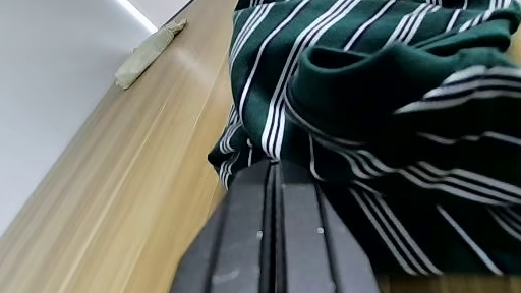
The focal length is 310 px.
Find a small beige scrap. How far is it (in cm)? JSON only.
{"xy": [150, 50], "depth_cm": 72.9}
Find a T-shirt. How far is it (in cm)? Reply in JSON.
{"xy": [397, 101], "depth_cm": 7.0}
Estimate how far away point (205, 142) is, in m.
0.30
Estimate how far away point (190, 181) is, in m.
0.28
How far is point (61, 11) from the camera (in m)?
0.81
